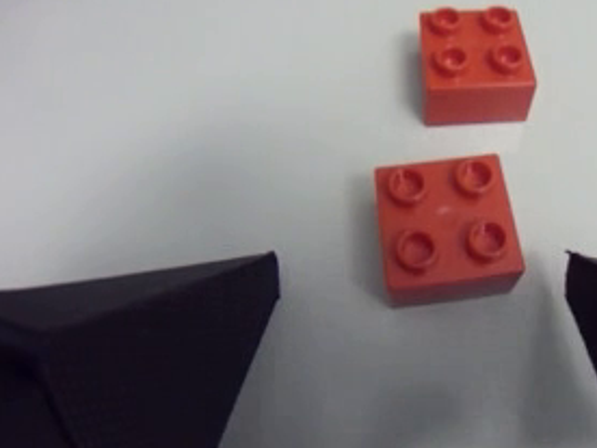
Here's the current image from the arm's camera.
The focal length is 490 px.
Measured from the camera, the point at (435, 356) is 11.8 cm away.
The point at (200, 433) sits 8.6 cm from the camera.
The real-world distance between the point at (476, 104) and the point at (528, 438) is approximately 9.3 cm.
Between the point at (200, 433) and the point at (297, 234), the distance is 6.7 cm.
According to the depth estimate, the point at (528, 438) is 10.4 cm from the camera.
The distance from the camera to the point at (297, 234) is 13.9 cm.
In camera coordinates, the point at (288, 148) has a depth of 15.1 cm.
